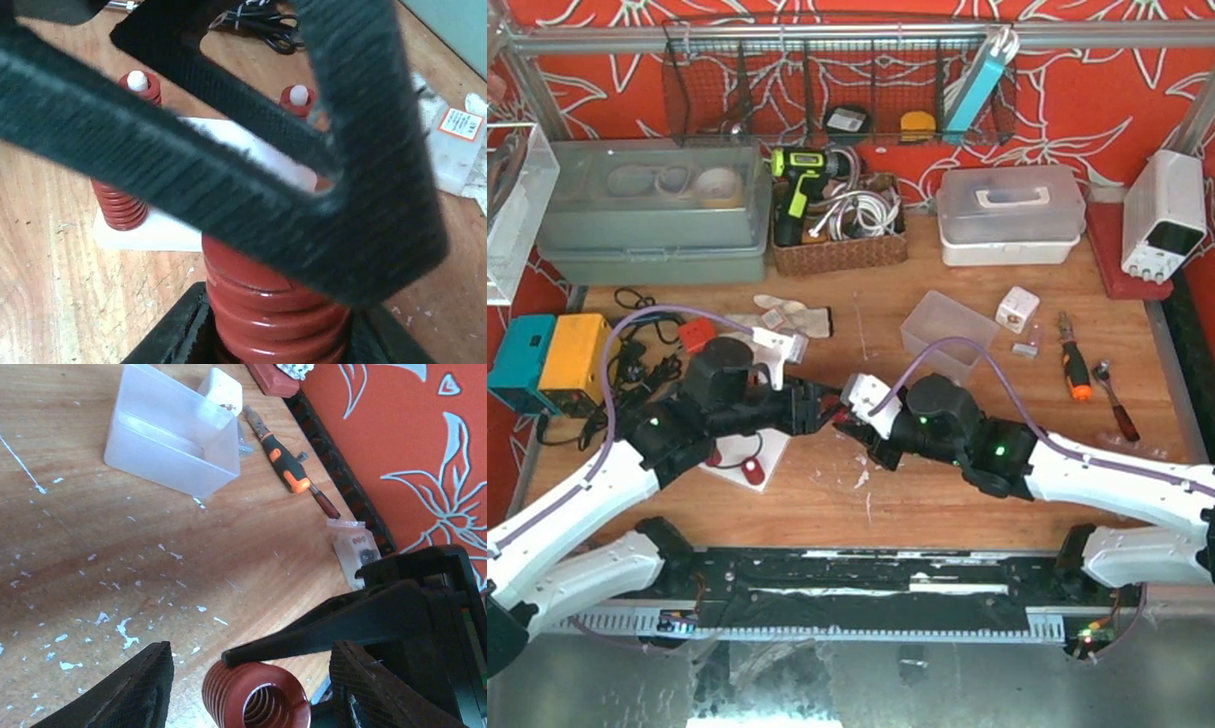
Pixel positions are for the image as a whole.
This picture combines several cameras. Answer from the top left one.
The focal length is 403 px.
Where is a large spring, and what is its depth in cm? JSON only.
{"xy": [275, 329], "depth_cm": 6.7}
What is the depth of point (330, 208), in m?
0.04
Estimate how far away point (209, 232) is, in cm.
4.6
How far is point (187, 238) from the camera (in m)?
0.29
